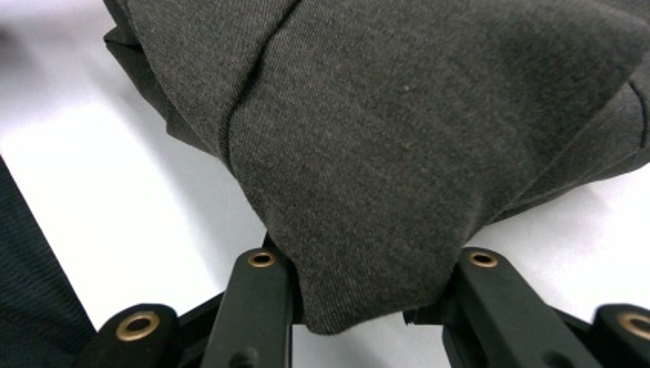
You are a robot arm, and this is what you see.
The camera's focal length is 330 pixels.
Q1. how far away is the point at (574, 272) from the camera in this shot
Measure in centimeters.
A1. 14 cm.

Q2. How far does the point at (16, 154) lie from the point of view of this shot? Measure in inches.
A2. 6 in.

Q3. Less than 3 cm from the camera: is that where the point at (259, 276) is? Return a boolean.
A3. False

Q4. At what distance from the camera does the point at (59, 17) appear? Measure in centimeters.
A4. 21 cm.

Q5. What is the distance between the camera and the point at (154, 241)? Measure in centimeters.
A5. 14 cm.

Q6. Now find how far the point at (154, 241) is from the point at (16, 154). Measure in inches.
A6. 3 in.

